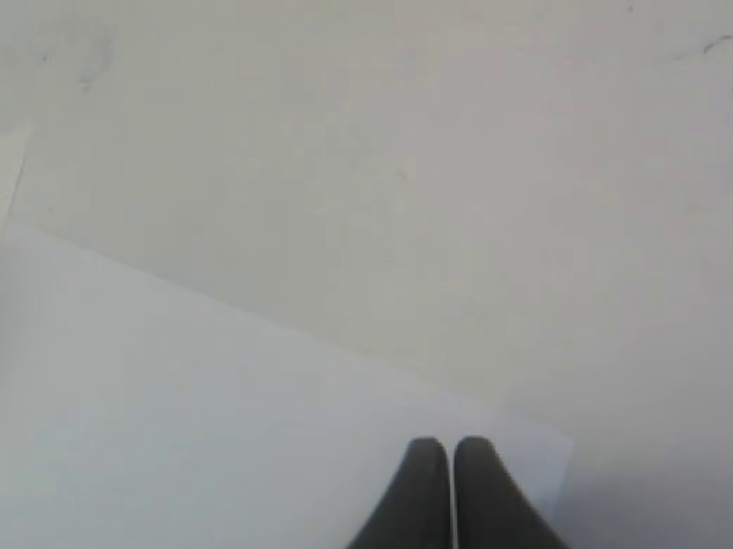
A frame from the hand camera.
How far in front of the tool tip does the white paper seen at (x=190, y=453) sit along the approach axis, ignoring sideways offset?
About 4.2 cm

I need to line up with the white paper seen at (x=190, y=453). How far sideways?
Left: 5.9 cm

